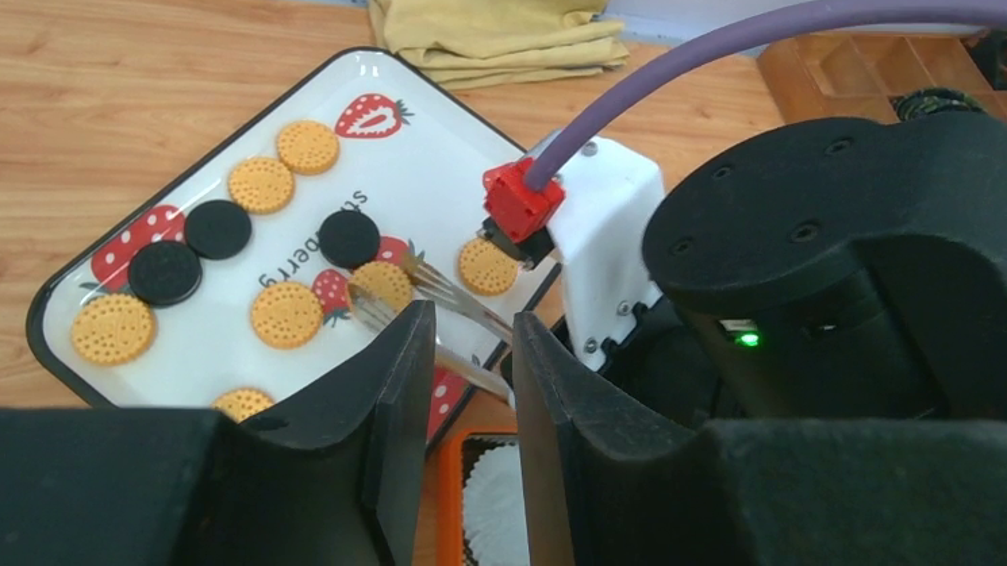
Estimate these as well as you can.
<question>Rotate the picture 90 degrees clockwise: which edge, top or bottom, is the cookies at (285, 312) now closer to?</question>
<answer>top</answer>
<question>Would nudging the camera leftward bring the cookies at (285, 312) closer to the middle of the view?</question>
<answer>yes</answer>
